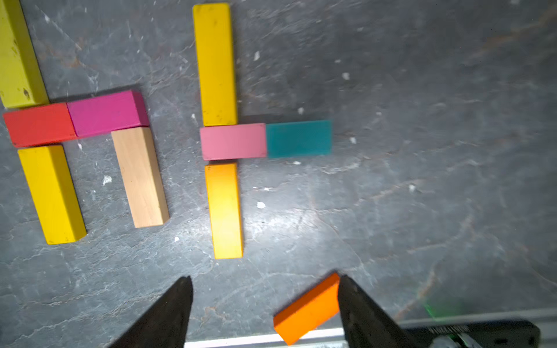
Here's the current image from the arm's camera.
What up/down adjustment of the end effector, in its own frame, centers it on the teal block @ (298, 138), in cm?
Up: 3.6 cm.
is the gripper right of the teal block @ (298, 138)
No.
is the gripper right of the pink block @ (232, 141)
Yes.
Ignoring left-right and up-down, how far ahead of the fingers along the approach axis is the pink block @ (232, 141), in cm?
Around 10.6 cm.
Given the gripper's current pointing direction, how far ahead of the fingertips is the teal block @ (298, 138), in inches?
Around 4.2 in.
